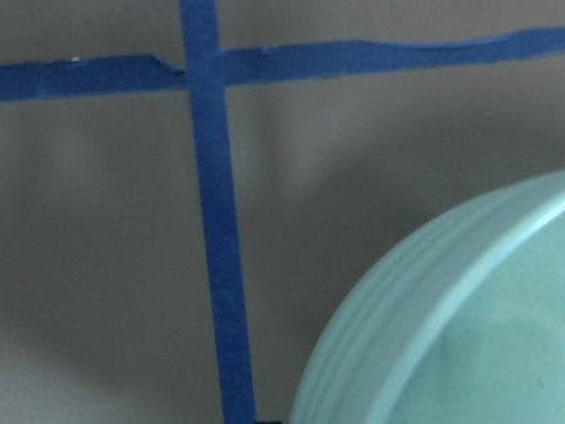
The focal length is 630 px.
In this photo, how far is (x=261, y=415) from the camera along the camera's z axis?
7.38 inches

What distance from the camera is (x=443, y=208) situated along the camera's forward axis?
0.197m

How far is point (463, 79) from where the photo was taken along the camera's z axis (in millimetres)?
195

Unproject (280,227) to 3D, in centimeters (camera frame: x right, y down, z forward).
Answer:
(-0.1, 0.5, 18.4)

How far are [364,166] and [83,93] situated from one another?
0.083 meters

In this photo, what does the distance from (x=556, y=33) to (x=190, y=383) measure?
15.4 cm

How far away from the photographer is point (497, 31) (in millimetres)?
196

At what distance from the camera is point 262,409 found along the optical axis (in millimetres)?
187

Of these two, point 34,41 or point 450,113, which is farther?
point 450,113

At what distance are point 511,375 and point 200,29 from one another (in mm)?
126

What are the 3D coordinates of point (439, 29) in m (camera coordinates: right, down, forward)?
(0.046, -0.054, 0.191)

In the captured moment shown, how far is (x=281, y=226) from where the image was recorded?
0.184 m

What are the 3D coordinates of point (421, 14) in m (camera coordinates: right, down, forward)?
(0.040, -0.057, 0.189)

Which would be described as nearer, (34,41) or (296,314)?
(34,41)

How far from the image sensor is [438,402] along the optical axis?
0.169 meters

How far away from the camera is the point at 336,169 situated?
0.187 metres

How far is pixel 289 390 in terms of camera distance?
18.9 centimetres

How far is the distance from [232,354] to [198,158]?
0.058 meters

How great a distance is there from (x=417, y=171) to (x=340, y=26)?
1.91 inches

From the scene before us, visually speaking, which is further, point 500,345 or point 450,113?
point 450,113

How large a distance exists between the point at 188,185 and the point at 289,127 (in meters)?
0.034
